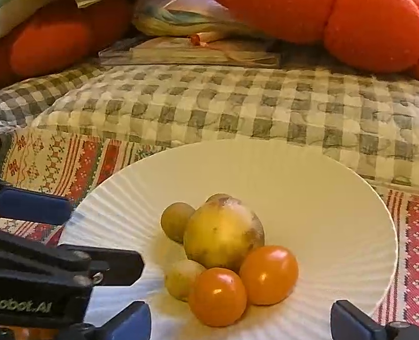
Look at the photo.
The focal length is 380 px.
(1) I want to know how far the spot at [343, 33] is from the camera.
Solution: 36.3 cm.
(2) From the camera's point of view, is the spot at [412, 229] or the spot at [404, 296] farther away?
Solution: The spot at [412, 229].
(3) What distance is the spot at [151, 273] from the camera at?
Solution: 24.0 cm.
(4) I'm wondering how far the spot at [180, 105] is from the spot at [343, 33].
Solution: 18.8 cm.
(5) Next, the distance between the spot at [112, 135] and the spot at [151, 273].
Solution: 17.9 cm.
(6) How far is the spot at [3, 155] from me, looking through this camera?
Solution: 40.3 cm.
